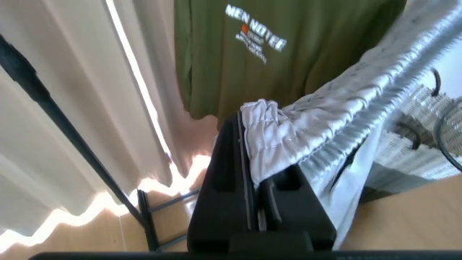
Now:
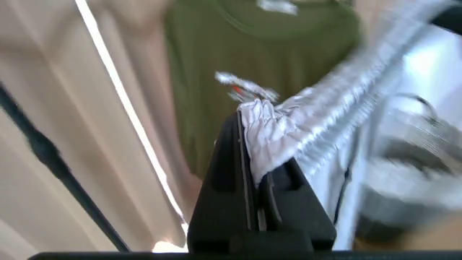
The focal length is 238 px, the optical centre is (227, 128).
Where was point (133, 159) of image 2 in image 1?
[122, 90]
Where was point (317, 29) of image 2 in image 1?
out of view
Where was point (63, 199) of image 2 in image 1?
[46, 123]
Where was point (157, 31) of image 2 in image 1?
out of view
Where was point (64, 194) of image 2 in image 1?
[46, 118]
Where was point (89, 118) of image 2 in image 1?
[71, 35]
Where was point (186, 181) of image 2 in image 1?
[177, 119]
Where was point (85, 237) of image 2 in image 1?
[71, 163]
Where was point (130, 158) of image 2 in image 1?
[118, 88]
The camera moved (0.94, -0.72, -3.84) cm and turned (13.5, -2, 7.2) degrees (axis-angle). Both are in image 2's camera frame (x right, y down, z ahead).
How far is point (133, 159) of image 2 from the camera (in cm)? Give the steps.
Match in image 1: (122, 90)
Lens distortion: small
Corrected for the turn = (122, 90) rotated by (-13.5, 2, -7.2) degrees = (132, 159)
Parallax in x = 132 - 133 = -1 px, too small to triangulate
Estimated depth ~ 69.0 cm
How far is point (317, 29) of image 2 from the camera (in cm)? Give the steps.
Match in image 1: out of view, so can't triangulate
Estimated depth ~ 39.5 cm
